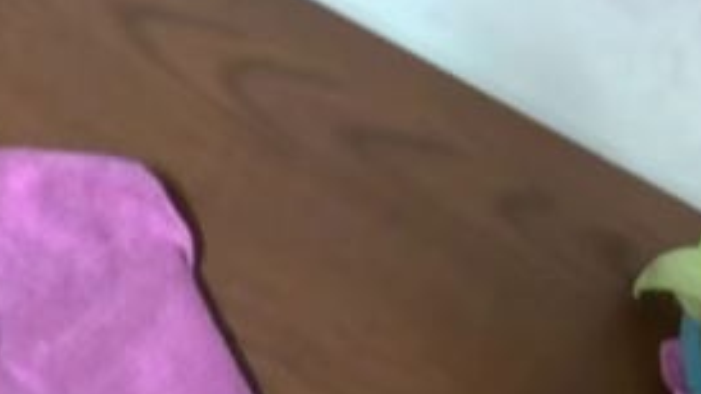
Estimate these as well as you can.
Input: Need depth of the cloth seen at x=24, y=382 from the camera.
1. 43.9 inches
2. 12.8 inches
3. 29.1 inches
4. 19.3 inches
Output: 4
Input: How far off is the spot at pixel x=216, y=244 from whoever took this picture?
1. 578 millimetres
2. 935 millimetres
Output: 1
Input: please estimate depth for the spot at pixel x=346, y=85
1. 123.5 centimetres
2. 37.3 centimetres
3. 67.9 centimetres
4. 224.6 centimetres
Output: 3
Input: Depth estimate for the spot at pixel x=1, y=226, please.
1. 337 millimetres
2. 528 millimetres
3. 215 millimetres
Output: 2
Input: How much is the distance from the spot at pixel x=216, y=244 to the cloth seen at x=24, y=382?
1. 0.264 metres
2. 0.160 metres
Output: 2
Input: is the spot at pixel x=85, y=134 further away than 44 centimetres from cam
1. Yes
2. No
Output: 1
